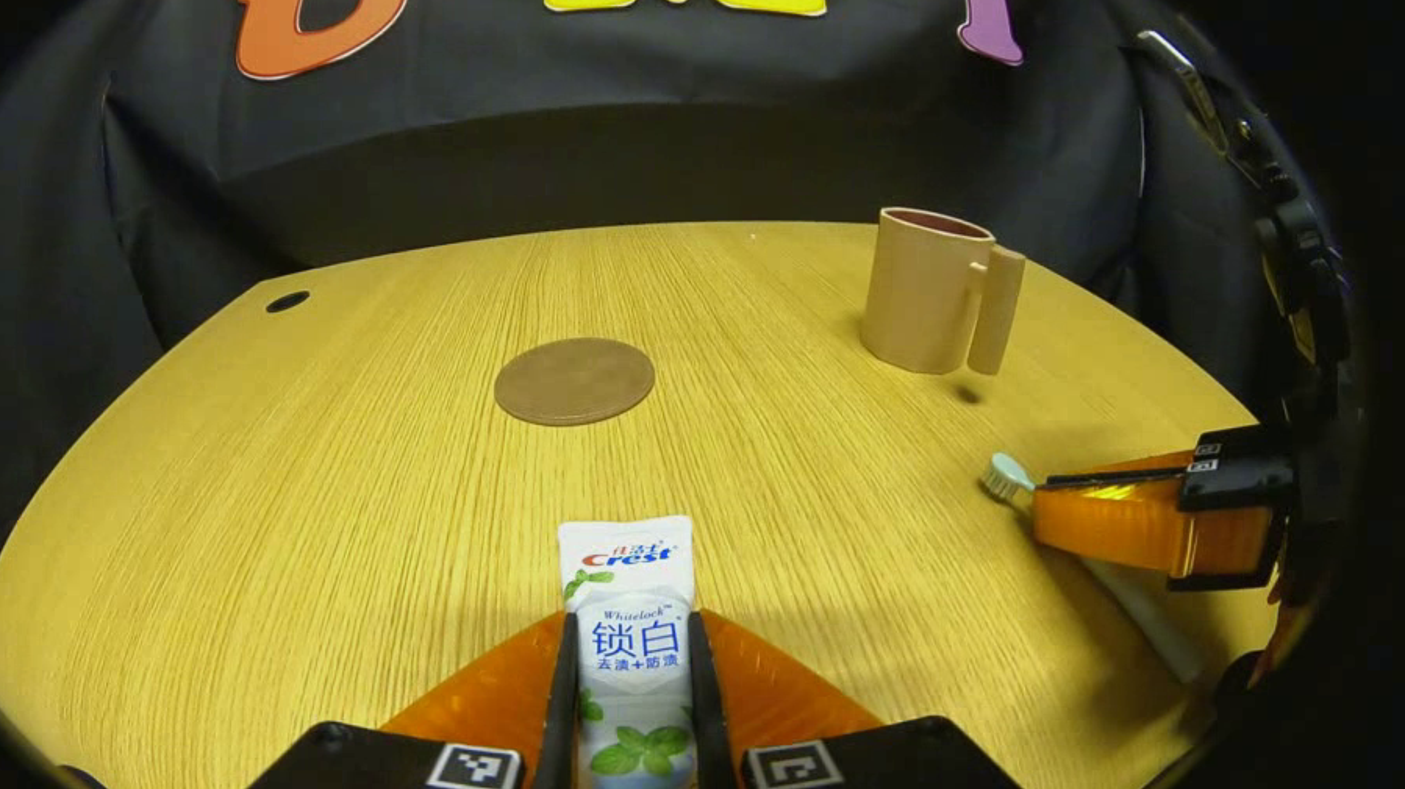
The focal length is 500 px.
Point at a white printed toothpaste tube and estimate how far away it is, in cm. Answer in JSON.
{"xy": [624, 558], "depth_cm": 14.8}
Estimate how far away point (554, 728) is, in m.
0.088
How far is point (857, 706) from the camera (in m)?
0.087
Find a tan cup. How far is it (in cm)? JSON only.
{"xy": [944, 272], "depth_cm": 22.5}
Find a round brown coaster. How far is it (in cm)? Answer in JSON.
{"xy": [583, 378], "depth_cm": 28.6}
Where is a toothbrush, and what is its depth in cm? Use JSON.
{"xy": [1007, 483], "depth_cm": 18.6}
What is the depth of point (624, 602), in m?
0.139
